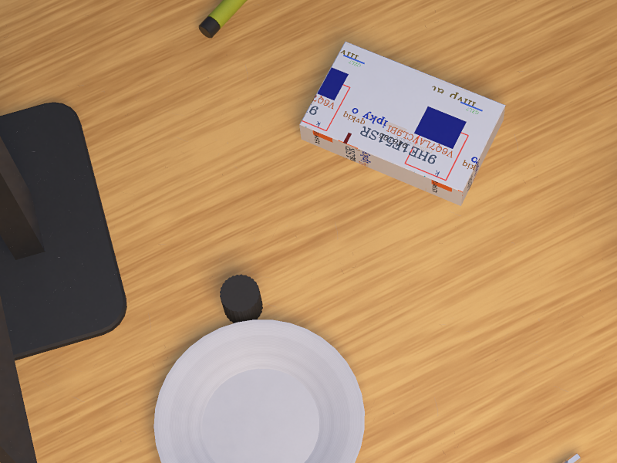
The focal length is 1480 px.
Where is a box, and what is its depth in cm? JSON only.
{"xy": [402, 123], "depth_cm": 123.0}
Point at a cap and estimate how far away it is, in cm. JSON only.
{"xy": [241, 299], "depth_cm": 117.2}
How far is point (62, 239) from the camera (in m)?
1.226
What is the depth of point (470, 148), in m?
1.217
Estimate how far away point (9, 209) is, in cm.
113.9
